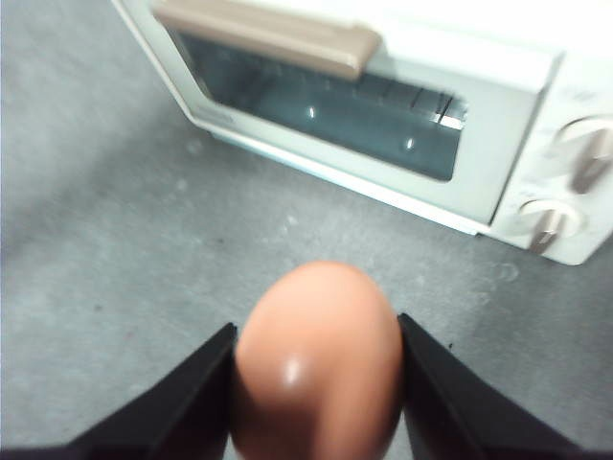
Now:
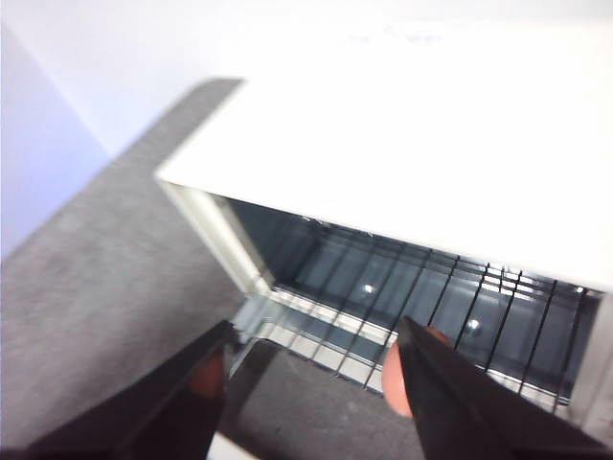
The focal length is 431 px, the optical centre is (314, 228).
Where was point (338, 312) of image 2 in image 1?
[281, 129]
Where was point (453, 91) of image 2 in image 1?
out of view
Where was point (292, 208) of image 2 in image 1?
out of view
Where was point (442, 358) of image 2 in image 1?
on the gripper
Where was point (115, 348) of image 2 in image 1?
[48, 171]
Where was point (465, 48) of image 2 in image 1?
out of view
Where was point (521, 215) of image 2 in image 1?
out of view
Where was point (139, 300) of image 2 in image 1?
[69, 125]
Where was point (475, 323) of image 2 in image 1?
[411, 143]
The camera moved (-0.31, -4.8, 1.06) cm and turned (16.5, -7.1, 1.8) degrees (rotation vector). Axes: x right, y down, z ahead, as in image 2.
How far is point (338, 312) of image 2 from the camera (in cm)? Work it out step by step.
Same point in image 1: (281, 129)
Lens distortion: small
Corrected for the turn = (281, 129) rotated by (-16.5, 7.1, -1.8) degrees = (334, 255)
Shift in y = 255 - 312 = -57 px
Pixels from centre = 255 - 228 = 27 px
Depth = (focal length * move down - pixels from centre * move ahead) / shift = (431 * (-4.8) - 27 * 1.06) / (-57) = (-2068.8 - 28.62) / (-57) = -2097.42 / (-57) = 36.8 cm
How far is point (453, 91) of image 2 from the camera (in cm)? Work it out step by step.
Same point in image 1: out of view, so can't triangulate
Depth: about 27.6 cm
